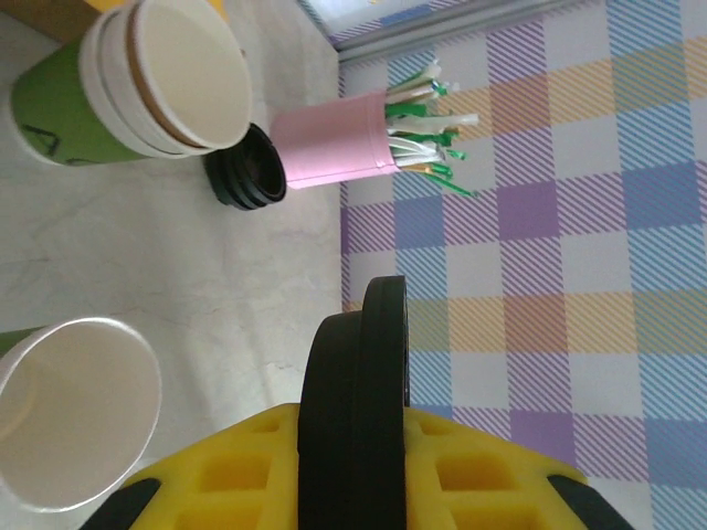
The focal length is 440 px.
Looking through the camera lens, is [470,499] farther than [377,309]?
No

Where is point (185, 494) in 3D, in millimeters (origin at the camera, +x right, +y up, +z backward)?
(-23, -33, -61)

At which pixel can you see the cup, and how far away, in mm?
(71, 424), 234 mm

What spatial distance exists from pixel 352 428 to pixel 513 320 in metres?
0.659

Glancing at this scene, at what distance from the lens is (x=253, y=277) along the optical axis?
1.676 ft

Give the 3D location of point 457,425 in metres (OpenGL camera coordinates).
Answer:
(0.020, -0.029, -0.078)

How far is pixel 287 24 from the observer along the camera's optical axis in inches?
24.45

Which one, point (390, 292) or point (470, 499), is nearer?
point (470, 499)

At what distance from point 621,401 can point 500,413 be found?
16.7cm

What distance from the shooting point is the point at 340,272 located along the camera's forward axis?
2.404 ft

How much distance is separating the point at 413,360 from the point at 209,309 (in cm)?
40.7

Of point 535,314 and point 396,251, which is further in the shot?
point 396,251

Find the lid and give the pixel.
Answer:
[359,409]

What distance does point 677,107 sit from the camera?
61.1 centimetres

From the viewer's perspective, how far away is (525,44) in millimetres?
705

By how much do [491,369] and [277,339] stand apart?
1.154ft

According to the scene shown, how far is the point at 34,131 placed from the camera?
0.270 meters

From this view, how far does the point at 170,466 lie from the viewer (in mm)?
67

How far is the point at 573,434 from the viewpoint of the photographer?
2.072 feet
